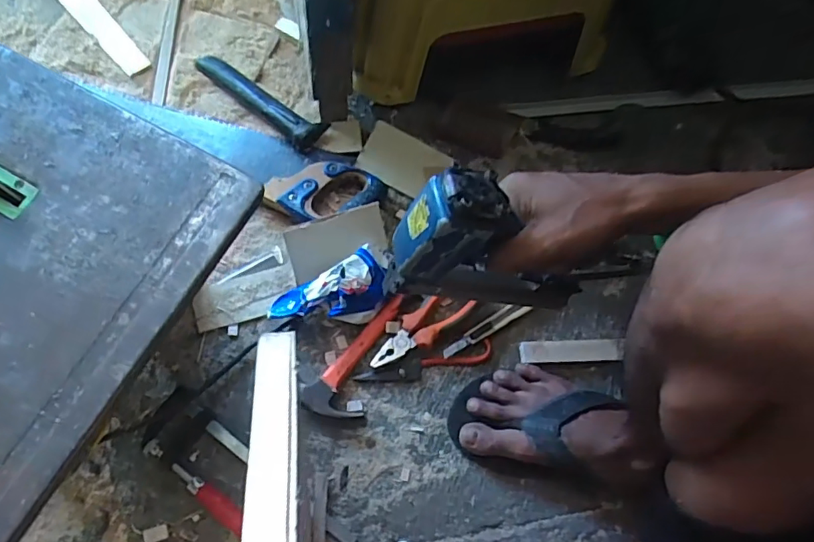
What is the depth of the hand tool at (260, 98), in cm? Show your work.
Opposite edges: (194, 64), (318, 139)
Physical size across the view ≈ 20.0 cm
Apparent size = sqrt((318 - 194)^2 + (139 - 64)^2) = 145 px
Focal length ≈ 520 px
Depth = focal length * physical size / apparent size = 520 * 20.0 / 145 = 71.7 cm
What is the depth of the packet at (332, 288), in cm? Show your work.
Opposite edges: (270, 319), (375, 254)
Physical size across the view ≈ 14.5 cm
Apparent size = sqrt((375 - 270)^2 + (319 - 254)^2) = 123 px
Depth = focal length * physical size / apparent size = 520 * 14.5 / 123 = 61.3 cm
